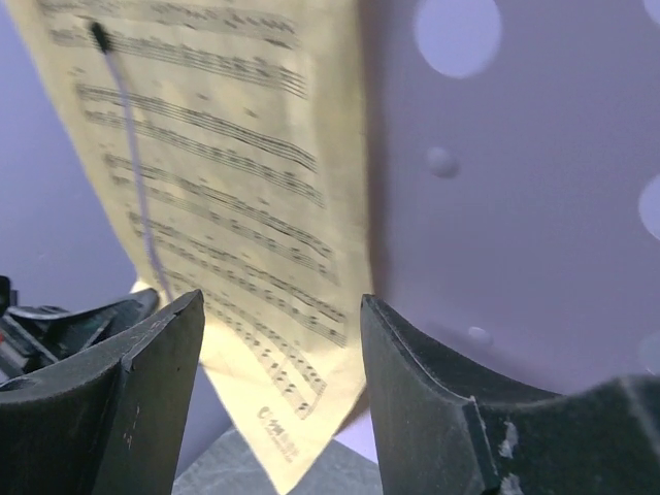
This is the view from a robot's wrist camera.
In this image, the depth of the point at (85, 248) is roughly 54.3 cm.
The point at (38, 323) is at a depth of 32.8 cm.
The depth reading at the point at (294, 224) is 17.6 cm.
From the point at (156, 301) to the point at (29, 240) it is 29.1 cm.
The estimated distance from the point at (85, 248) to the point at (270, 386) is 41.8 cm.
